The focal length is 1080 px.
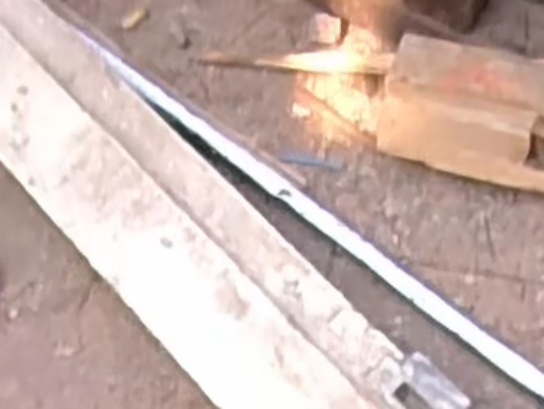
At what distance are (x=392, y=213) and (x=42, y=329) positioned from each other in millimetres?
293

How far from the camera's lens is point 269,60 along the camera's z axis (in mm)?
955

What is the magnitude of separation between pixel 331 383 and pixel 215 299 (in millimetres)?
105

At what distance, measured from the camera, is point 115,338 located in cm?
83.8

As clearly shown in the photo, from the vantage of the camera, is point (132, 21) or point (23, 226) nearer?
point (23, 226)

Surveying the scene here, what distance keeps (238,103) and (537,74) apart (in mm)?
254

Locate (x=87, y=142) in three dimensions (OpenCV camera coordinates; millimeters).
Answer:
(-144, -48, 837)

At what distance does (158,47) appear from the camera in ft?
3.16

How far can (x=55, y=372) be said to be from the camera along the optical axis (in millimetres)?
824

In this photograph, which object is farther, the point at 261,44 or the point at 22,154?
the point at 261,44

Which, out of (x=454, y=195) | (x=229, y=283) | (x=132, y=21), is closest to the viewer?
(x=229, y=283)

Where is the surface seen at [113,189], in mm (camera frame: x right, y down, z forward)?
(-121, -12, 821)

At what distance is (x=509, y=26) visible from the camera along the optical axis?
0.89 m

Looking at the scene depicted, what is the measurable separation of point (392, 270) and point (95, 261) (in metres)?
0.23

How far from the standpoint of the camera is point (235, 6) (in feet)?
3.24

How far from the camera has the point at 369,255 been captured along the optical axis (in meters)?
0.84

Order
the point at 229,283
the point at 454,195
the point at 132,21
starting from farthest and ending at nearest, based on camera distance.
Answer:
the point at 132,21 → the point at 454,195 → the point at 229,283

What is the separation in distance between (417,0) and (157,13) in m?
0.25

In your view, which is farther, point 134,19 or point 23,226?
point 134,19

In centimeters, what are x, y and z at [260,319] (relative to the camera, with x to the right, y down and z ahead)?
(-0.8, 8.1, 75.9)

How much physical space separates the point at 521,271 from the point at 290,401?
228mm

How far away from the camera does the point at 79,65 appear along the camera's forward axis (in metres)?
0.88

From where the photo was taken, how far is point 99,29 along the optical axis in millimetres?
964
